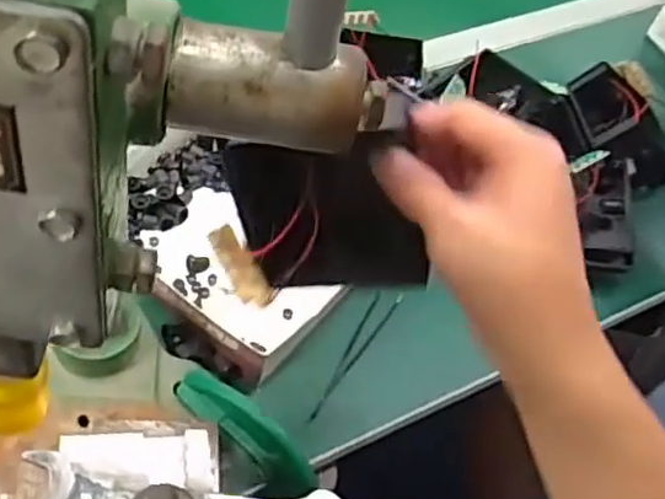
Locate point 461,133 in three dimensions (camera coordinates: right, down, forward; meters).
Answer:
(0.057, -0.055, 0.359)

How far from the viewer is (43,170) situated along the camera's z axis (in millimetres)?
172

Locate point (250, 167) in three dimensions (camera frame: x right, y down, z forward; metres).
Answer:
(-0.042, -0.042, 0.376)

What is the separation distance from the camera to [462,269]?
1.133 feet

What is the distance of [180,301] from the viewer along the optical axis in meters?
0.537

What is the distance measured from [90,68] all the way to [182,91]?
0.209 ft

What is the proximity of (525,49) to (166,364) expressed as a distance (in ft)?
1.933

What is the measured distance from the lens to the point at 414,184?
1.179 feet

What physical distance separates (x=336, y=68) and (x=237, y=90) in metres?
0.029

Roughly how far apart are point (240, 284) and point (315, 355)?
0.635 ft

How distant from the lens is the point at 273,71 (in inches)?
8.44

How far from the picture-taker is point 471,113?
35.6cm

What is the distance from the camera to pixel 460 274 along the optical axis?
0.347m

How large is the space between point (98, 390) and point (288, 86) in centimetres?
32.7

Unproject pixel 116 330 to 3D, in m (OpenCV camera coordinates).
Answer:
(-0.141, 0.051, 0.485)

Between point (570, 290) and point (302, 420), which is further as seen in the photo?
point (302, 420)

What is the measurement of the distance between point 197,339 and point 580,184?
358 mm

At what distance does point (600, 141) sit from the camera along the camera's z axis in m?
0.697

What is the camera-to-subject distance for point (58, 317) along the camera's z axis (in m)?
0.225
